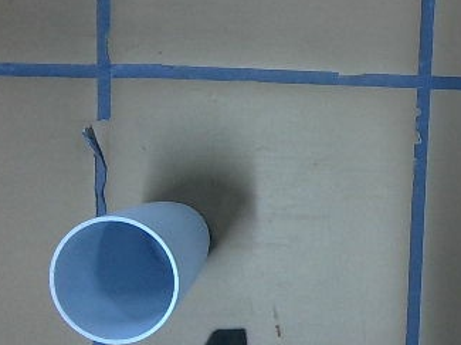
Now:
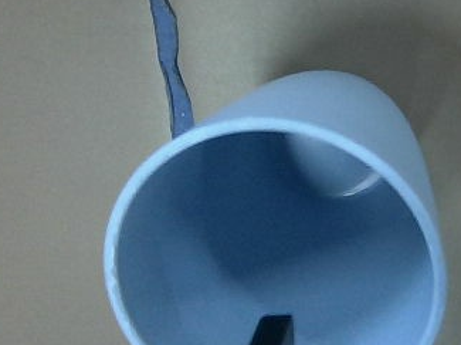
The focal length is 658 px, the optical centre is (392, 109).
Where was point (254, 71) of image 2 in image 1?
[140, 198]
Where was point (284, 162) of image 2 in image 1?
[149, 246]
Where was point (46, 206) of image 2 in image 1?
[19, 258]
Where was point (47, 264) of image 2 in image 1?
[12, 292]
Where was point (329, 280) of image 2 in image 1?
[155, 302]
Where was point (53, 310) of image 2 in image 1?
[9, 319]
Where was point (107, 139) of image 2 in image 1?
[60, 225]
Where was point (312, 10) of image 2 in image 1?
[173, 172]
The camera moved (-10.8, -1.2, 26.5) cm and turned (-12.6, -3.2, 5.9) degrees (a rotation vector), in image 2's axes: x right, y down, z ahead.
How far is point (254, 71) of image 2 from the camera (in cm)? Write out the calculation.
Match in image 1: (140, 198)
Lens distortion: small
Corrected for the turn = (140, 198) rotated by (12.6, 3.2, -5.9) degrees = (186, 75)
Parallax in x = 186 − 254 = -68 px
Pixels from centre = 186 − 392 = -206 px
Depth = (focal length × move right − pixels from centre × move ahead) ÷ parallax = (658 × (-10.8) − (-206) × 26.5) ÷ (-68) = (-7106.4 − (-5459)) ÷ (-68) = -1647.4 ÷ (-68) = 24.2 cm
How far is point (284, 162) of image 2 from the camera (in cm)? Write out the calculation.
Match in image 1: (149, 246)
Lens distortion: small
Corrected for the turn = (149, 246) rotated by (12.6, 3.2, -5.9) degrees = (203, 120)
Parallax in x = 203 − 284 = -81 px
Pixels from centre = 203 − 392 = -189 px
Depth = (focal length × move right − pixels from centre × move ahead) ÷ parallax = (658 × (-10.8) − (-189) × 26.5) ÷ (-81) = (-7106.4 − (-5008.5)) ÷ (-81) = -2097.9 ÷ (-81) = 25.9 cm
